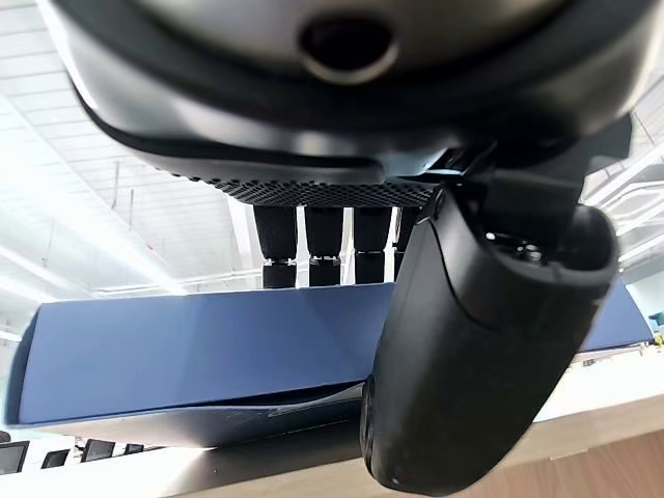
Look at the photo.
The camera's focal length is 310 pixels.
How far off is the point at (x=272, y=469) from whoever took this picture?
14.3 cm.
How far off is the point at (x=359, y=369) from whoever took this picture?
9.9 cm.
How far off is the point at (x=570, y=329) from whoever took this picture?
5.5 cm.
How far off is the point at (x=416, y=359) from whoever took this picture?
7.0 cm.
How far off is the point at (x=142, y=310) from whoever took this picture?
10.8 cm.
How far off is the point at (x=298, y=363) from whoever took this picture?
10.0 cm.
